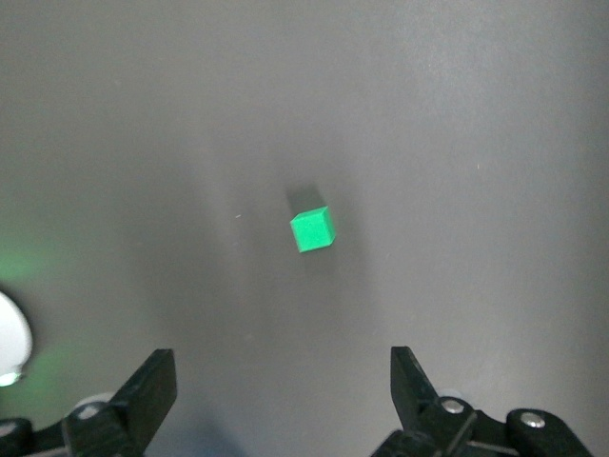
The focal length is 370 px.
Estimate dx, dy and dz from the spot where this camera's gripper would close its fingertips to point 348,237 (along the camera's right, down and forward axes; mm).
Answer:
(57, -57, 254)

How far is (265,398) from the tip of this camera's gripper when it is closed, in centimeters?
37.0

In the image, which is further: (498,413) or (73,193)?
(73,193)

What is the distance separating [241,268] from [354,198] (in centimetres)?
16.2

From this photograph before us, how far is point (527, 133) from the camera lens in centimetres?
35.7

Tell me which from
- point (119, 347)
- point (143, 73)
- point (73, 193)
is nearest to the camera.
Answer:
point (143, 73)

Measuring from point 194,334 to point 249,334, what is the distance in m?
0.08

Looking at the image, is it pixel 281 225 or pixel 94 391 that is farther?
pixel 94 391

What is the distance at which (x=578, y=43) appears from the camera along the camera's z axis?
332 mm

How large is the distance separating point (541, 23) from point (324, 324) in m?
0.38

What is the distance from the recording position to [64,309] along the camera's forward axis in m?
0.53

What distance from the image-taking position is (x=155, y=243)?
0.47m

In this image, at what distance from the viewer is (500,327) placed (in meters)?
0.41

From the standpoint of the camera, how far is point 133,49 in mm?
412

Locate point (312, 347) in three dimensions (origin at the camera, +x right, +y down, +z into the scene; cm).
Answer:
(0.6, 14.5, 46.2)

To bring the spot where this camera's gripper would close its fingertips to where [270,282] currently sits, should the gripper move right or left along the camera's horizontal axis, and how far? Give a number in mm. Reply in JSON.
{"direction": "left", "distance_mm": 35}

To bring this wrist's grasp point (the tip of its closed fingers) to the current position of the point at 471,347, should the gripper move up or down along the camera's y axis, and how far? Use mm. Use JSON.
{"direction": "down", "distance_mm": 69}

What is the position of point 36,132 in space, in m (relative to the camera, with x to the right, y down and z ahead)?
(-0.342, -0.126, 0.462)

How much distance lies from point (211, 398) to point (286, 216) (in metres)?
0.29

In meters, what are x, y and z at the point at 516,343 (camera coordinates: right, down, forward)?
(0.235, 0.124, 0.411)

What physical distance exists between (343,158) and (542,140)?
195 mm

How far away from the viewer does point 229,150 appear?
42.0 centimetres

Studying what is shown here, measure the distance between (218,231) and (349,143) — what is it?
0.19 metres

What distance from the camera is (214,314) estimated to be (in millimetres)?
478

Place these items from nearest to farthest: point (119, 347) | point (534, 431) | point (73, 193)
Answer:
point (534, 431), point (73, 193), point (119, 347)

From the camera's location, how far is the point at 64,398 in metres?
0.57

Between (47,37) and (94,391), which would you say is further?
(94,391)
